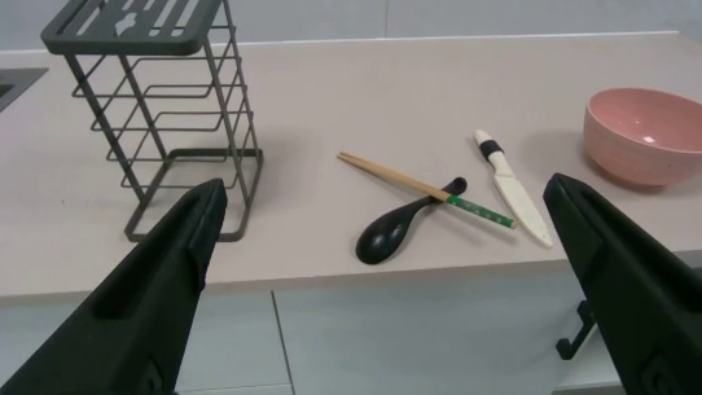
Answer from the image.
Q: How far does the camera sit from the spot at pixel (x=688, y=210) in metres? No need to be exact.
A: Looks like 0.45 m.
Q: What distance separates the spot at pixel (x=345, y=241) from the camera in metres? No need to be exact.
A: 0.42 m, roughly.
Q: which of the spot at pixel (x=599, y=17) and the spot at pixel (x=30, y=102) does the camera see from farther away
A: Probably the spot at pixel (x=599, y=17).
